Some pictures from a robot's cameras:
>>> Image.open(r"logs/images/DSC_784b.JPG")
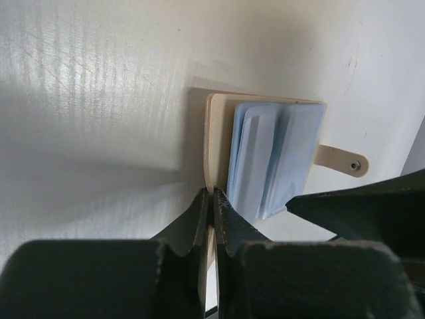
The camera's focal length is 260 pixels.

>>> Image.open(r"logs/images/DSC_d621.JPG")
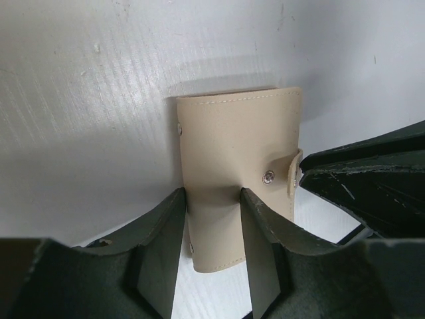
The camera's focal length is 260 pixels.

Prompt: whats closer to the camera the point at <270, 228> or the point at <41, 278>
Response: point at <41, 278>

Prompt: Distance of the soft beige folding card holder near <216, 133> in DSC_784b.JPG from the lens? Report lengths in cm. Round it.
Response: 14

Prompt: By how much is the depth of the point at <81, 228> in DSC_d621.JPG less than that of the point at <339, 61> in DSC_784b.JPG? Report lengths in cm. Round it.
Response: 11

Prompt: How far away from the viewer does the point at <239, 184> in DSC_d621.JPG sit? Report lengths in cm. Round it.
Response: 15

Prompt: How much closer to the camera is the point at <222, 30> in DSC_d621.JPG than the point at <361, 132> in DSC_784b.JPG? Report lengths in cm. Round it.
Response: 20

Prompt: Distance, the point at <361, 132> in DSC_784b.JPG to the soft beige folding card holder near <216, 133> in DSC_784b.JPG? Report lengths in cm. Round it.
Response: 28

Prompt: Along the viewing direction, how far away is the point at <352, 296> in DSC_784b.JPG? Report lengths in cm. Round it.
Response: 3

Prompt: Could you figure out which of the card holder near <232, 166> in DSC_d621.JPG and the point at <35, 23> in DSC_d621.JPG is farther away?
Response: card holder near <232, 166> in DSC_d621.JPG

